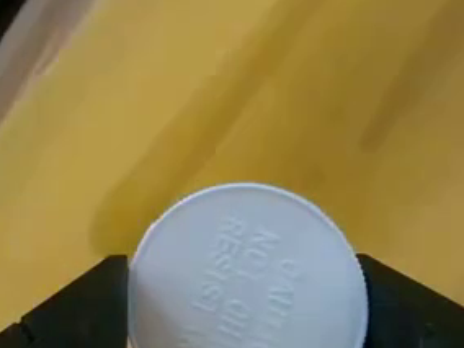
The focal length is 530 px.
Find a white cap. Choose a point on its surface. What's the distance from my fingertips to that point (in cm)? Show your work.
Where the fingertips would meet: at (242, 282), depth ≈ 11.0 cm
White cap: at (249, 306), depth ≈ 9.3 cm
Ahead = object depth − fingertip depth = 9.3 − 11.0 = -1.7 cm
Right of the fingertips ≈ 0.0 cm
Down from the fingertips ≈ 0.1 cm
Total distance = √(ahead² + right² + down²) = √((-1.7)² + 0.0² + 0.1²) = 1.7 cm
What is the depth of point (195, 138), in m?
0.186
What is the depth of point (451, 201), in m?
0.166
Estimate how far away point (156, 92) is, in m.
0.190
